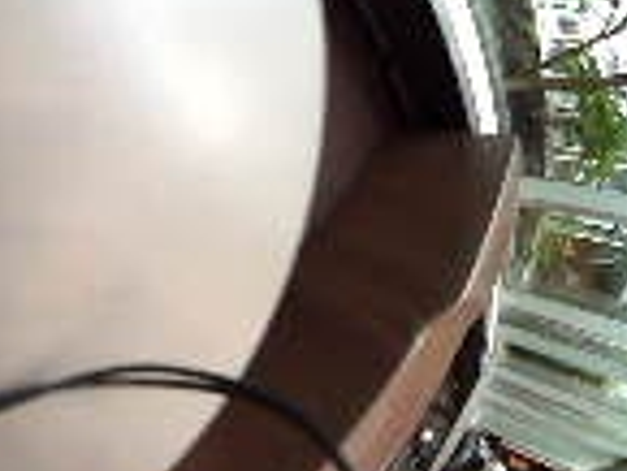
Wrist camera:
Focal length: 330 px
Input: Give me the range from the camera to the spot at pixel <127, 92>. Use cm. Roughly is fine. Format: JSON
Output: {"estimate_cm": 11}
Input: How far from the spot at pixel <309, 451> is the spot at pixel <322, 218>? Use cm. Roughly is fine. Format: JSON
Output: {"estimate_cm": 52}
Input: How much distance separates the camera from the spot at pixel <97, 257>? Use cm. Roughly is fine. Format: JSON
Output: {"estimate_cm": 12}
Input: From this vantage point, how far off is the spot at pixel <144, 58>? Use cm. Roughly is fine. Format: JSON
Output: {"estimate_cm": 11}
Input: The spot at pixel <231, 15> is how far from the camera? Use cm. Roughly is fine. Format: JSON
Output: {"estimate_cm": 14}
Input: how far apart the spot at pixel <144, 58> and the spot at pixel <127, 92>
Use cm. Roughly is fine. Format: JSON
Output: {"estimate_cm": 2}
Input: Length of the straight line joining the spot at pixel <231, 15> and the spot at pixel <188, 399>? Use cm. Roughly is fine. Format: JSON
Output: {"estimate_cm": 22}
